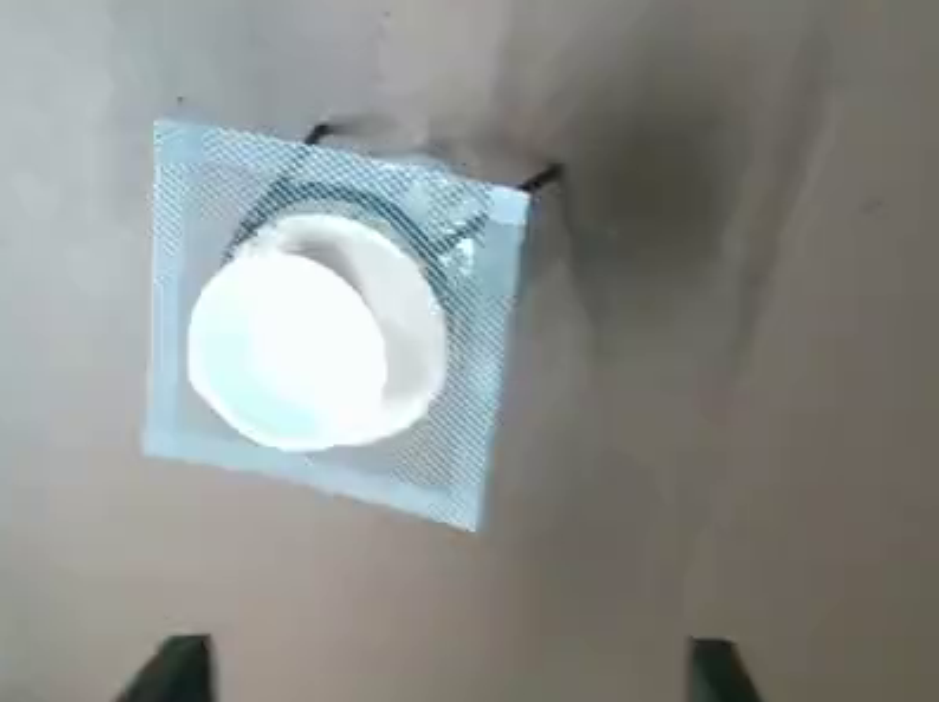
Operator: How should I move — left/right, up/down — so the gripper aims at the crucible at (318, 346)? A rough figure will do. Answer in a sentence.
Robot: The horizontal and vertical correction to target the crucible at (318, 346) is 6 cm to the left and 3 cm up.
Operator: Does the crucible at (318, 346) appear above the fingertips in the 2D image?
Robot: Yes.
